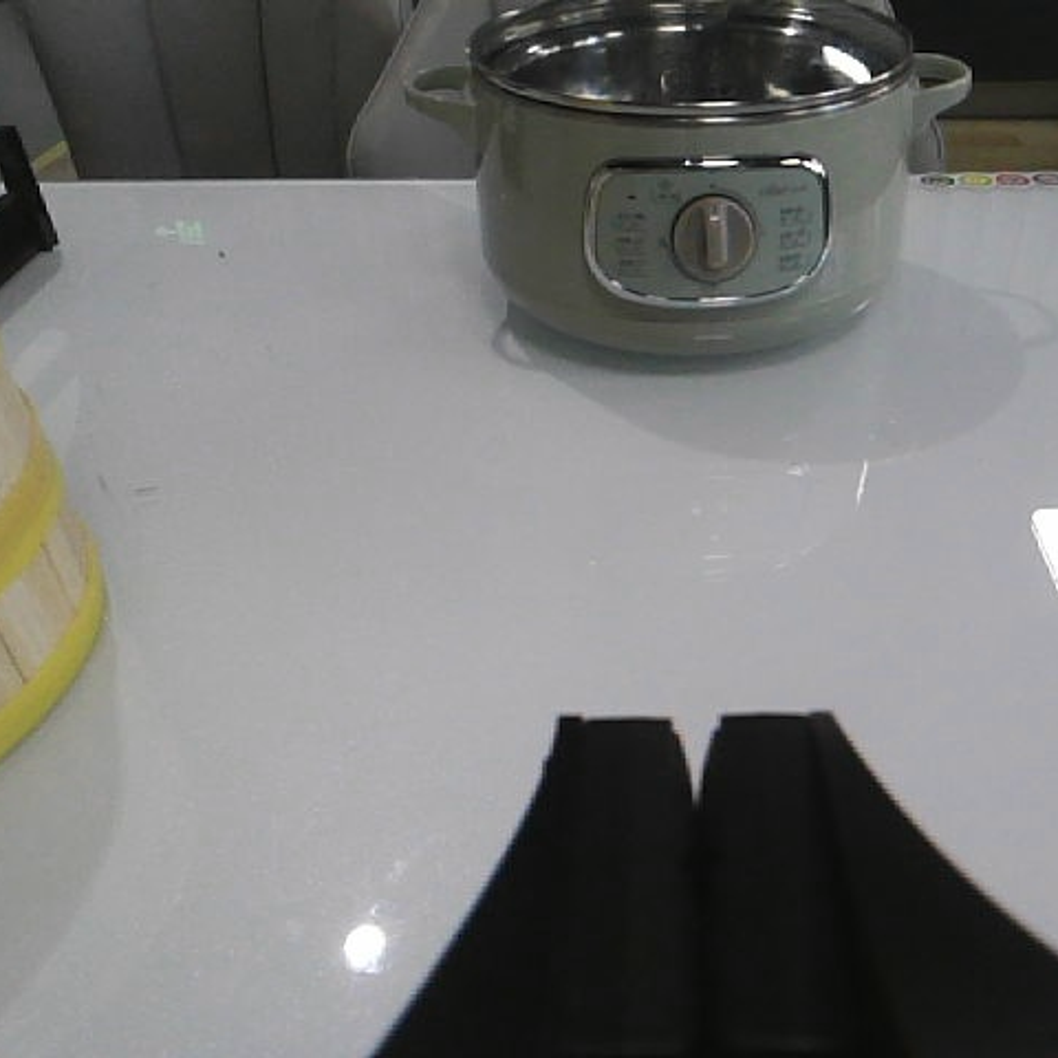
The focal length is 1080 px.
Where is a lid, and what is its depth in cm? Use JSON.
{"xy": [704, 60], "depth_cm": 65.1}
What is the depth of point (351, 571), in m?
0.46
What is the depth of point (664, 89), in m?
0.64
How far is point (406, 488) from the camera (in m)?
0.51
